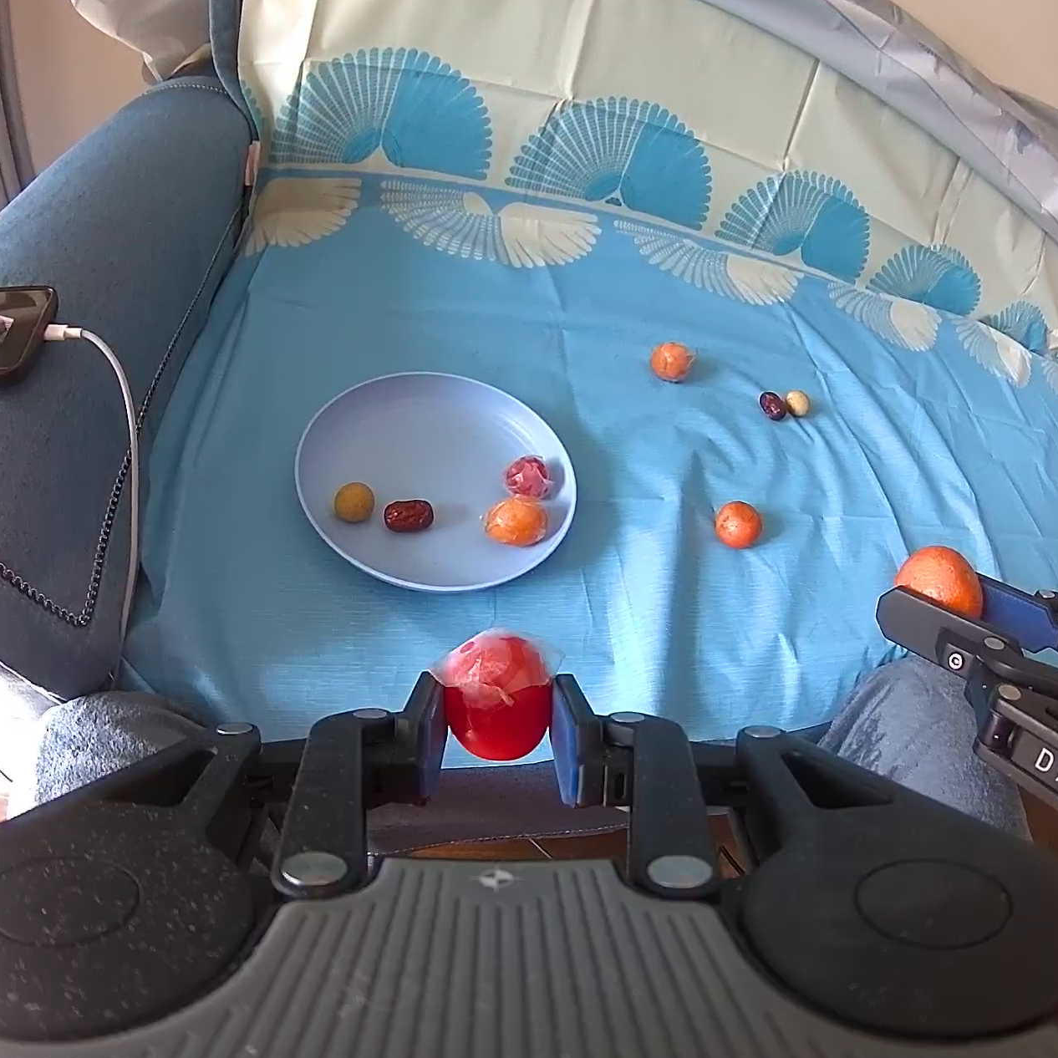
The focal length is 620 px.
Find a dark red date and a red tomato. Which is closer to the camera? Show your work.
Dark red date: pixel (404, 516), depth ≈ 39.8 cm
Red tomato: pixel (498, 682), depth ≈ 13.6 cm
Compare the depths: 13.6 < 39.8
Closer to the camera: red tomato
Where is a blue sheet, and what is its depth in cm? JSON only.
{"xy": [916, 448], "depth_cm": 58.9}
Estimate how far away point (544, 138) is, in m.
0.627
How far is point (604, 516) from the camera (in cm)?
45.2
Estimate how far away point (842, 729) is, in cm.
38.7
